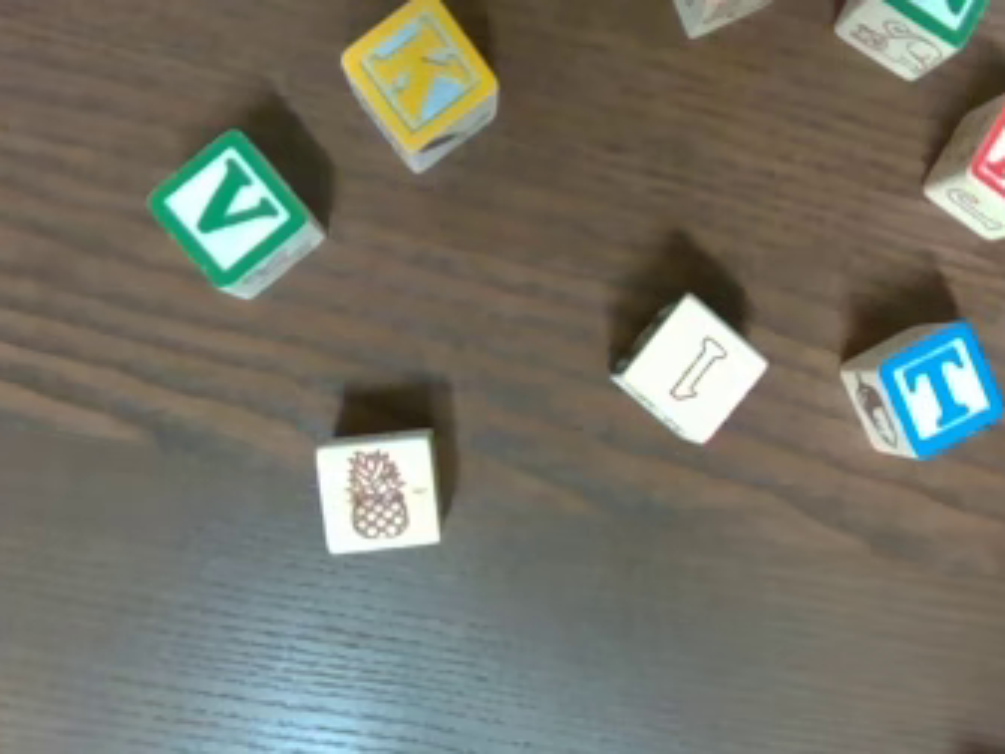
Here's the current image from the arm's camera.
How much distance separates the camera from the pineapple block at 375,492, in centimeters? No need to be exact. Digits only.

26

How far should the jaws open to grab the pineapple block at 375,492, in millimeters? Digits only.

33

